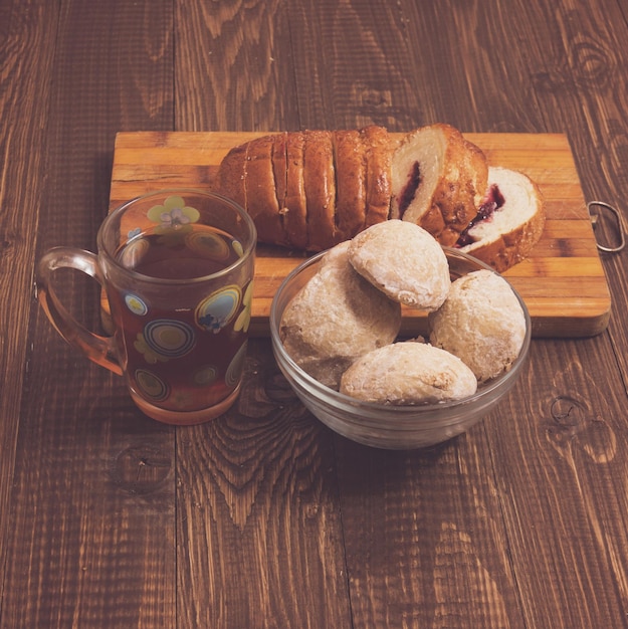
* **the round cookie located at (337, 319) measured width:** 56 millimetres
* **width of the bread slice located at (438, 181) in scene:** 70 millimetres
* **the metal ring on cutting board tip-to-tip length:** 33 millimetres
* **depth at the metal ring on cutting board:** 876 millimetres
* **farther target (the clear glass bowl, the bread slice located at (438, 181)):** The bread slice
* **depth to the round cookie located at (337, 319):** 703 millimetres
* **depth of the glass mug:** 677 millimetres
